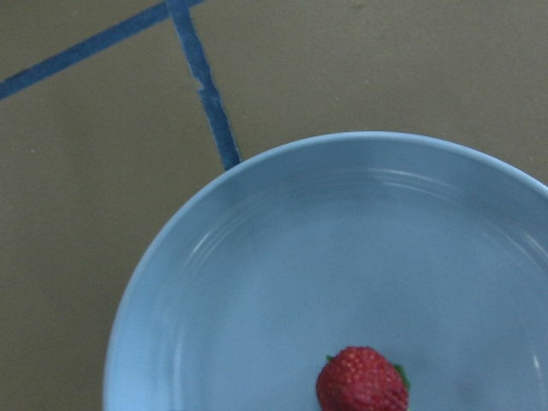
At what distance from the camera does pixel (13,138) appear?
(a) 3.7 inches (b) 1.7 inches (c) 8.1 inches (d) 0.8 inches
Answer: c
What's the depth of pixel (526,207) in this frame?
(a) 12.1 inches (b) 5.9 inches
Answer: b
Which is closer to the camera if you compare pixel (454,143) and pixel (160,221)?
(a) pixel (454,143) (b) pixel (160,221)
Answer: a
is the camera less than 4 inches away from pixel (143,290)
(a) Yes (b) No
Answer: b
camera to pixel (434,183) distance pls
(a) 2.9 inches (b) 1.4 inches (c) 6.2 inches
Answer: c
